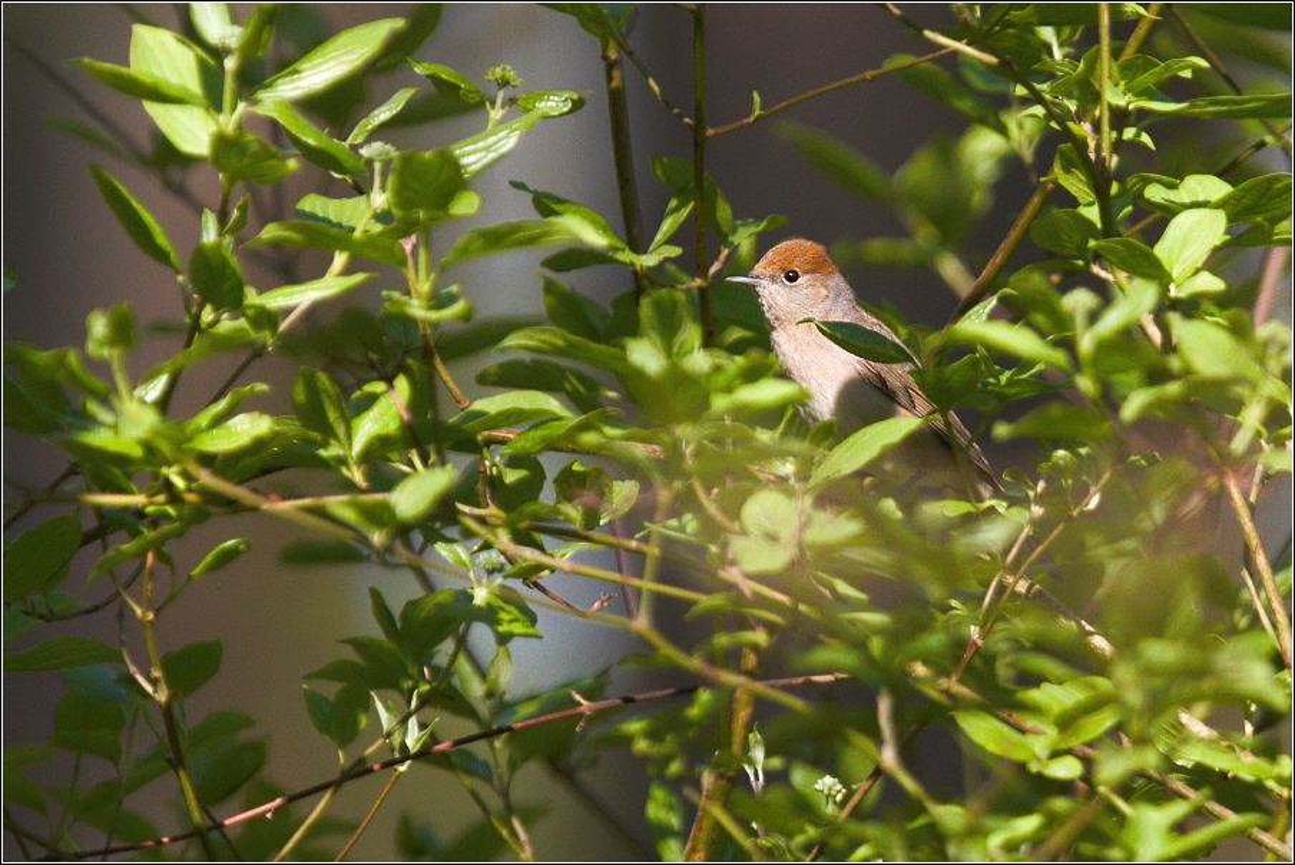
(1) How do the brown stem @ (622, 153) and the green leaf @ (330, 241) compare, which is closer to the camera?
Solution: the green leaf
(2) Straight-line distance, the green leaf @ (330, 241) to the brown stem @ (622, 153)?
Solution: approx. 16.3 cm
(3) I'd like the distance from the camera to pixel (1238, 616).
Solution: approx. 73.0 cm
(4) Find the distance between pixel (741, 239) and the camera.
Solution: approx. 75.2 cm
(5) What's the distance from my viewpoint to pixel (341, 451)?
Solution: approx. 65.1 cm
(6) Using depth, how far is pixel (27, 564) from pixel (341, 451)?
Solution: approx. 12.5 cm
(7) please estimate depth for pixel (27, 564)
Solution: approx. 66.3 cm
